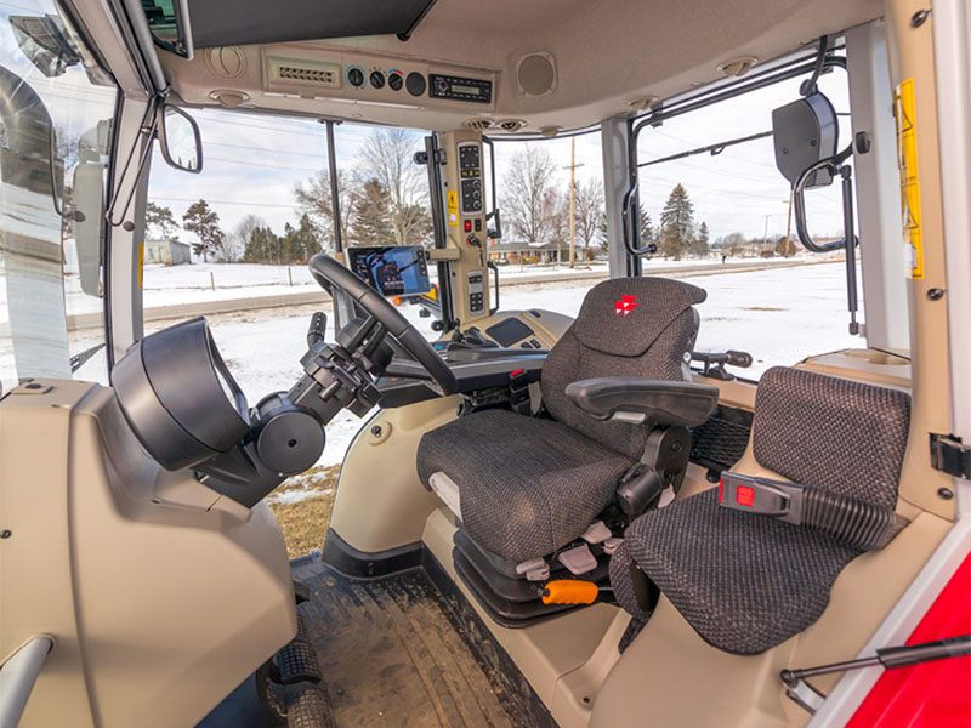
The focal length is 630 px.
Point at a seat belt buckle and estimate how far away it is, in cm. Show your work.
Position in the image: (762, 496)
Edges: (719, 487), (801, 505)
Span in pixels = sqrt((801 - 719)^2 + (505 - 487)^2) = 84 px
Physical span ≈ 11.9 cm
Depth = focal length * physical span / span in pixels = 630 * 11.9 / 84 = 89.2 cm
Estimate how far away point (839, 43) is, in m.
1.38
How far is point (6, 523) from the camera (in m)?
0.83
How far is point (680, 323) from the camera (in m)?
1.31
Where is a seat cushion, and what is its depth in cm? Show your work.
Position in the image: (737, 572)
Edges: (628, 538), (827, 598)
Span in pixels = sqrt((827 - 628)^2 + (598 - 538)^2) = 208 px
Physical span ≈ 29.5 cm
Depth = focal length * physical span / span in pixels = 630 * 29.5 / 208 = 89.4 cm
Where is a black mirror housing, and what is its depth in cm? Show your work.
Position in the image: (180, 140)
Edges: (166, 103), (193, 174)
Span in pixels = sqrt((193 - 166)^2 + (174 - 103)^2) = 76 px
Physical span ≈ 18.7 cm
Depth = focal length * physical span / span in pixels = 630 * 18.7 / 76 = 155.0 cm
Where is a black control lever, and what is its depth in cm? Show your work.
Position in the image: (720, 362)
Edges: (692, 360), (751, 362)
Span in pixels = sqrt((751 - 692)^2 + (362 - 360)^2) = 59 px
Physical span ≈ 14.3 cm
Depth = focal length * physical span / span in pixels = 630 * 14.3 / 59 = 152.7 cm
